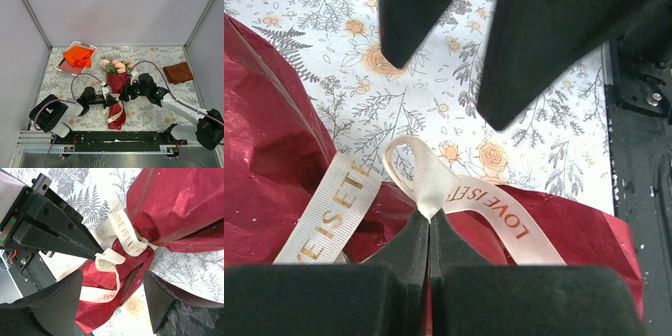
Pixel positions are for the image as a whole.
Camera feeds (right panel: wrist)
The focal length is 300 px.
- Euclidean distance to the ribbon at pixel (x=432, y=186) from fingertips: 3cm
